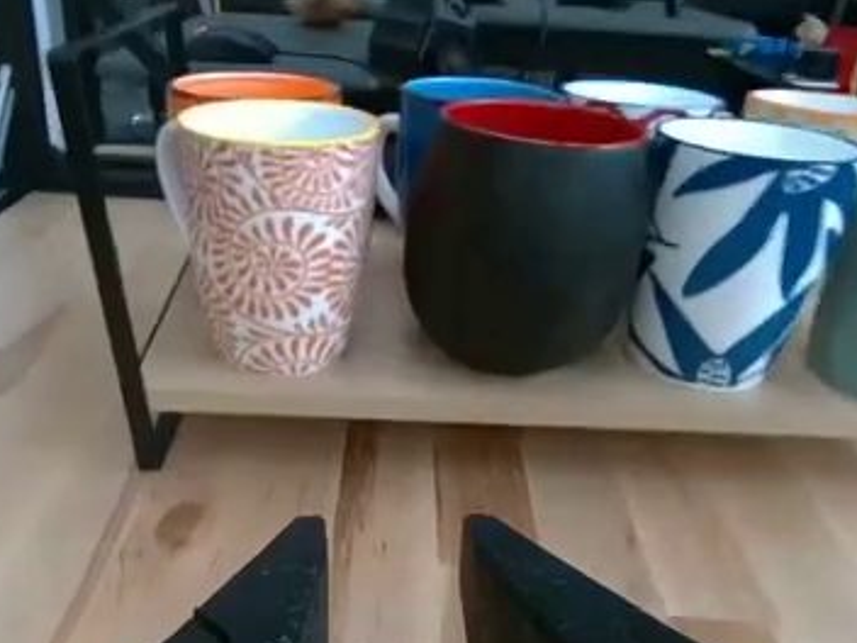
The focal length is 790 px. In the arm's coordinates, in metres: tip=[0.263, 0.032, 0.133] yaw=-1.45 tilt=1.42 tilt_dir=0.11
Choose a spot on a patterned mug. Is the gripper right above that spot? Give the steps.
Patterned mug: at (269, 164)
Where the gripper would land: below the picture
Offset right in the picture ≈ -0.033 m
Offset up in the picture ≈ 0.215 m
Picture right, in the arm's axes = (cos(yaw), sin(yaw)) = (cos(-1.45), sin(-1.45)) = (0.121, -0.993)
Picture up, in the arm's axes = (-sin(yaw), cos(yaw)) = (0.993, 0.121)
Move = offset right · picture right + offset up · picture up = -0.033 · (0.121, -0.993) + 0.215 · (0.993, 0.121) = (0.210, 0.059) m
Target = tip + move = (0.263, 0.032) + (0.210, 0.059) = (0.473, 0.091) m
Length of the move = √(0.210² + 0.059²) = 0.218 m
Lined up (within 0.02 m)? 0.218 ≥ 0.02, so no
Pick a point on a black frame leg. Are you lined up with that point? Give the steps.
Black frame leg: at (154, 432)
Where the gripper would land: below the picture
Offset right in the picture ≈ -0.084 m
Offset up in the picture ≈ 0.227 m
Picture right, in the arm's axes = (cos(yaw), sin(yaw)) = (cos(-1.45), sin(-1.45)) = (0.121, -0.993)
Picture up, in the arm's axes = (-sin(yaw), cos(yaw)) = (0.993, 0.121)
Move = offset right · picture right + offset up · picture up = -0.084 · (0.121, -0.993) + 0.227 · (0.993, 0.121) = (0.215, 0.111) m
Target = tip + move = (0.263, 0.032) + (0.215, 0.111) = (0.478, 0.143) m
Length of the move = √(0.215² + 0.111²) = 0.242 m
Lined up (within 0.02 m)? 0.242 ≥ 0.02, so no
